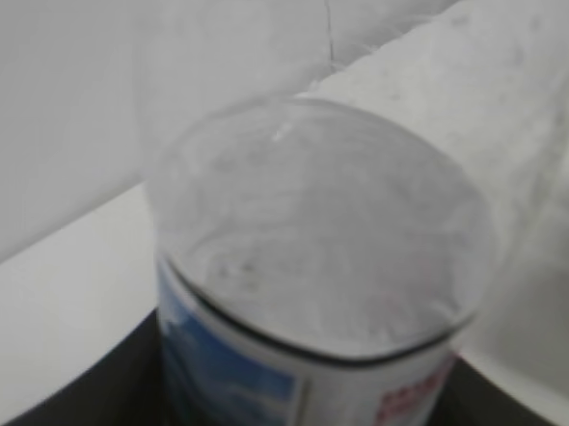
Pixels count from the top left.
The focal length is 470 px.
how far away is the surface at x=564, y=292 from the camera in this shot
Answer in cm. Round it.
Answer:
22 centimeters
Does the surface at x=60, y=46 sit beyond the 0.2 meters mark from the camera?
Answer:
Yes
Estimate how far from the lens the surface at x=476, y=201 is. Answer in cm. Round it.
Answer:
30 centimeters
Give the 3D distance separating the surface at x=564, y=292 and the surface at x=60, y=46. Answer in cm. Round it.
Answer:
33 centimeters
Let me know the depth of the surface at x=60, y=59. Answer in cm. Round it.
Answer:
31 centimeters
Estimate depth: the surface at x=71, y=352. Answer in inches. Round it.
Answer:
10 inches
